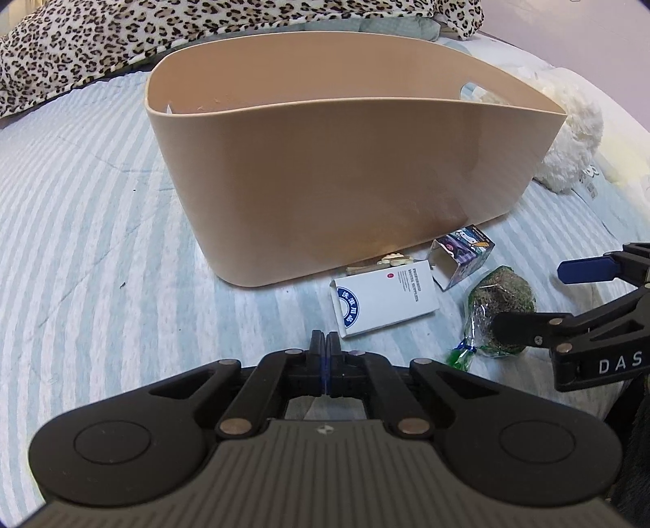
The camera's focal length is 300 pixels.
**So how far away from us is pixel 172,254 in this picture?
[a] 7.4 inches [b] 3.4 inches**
a

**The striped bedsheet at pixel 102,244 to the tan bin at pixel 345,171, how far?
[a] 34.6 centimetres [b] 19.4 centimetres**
b

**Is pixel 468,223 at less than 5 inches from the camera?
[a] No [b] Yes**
a

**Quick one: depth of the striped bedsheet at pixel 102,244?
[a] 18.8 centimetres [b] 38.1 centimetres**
a

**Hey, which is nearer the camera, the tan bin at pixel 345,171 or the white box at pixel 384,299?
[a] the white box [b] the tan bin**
b

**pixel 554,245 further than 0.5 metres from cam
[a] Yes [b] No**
b

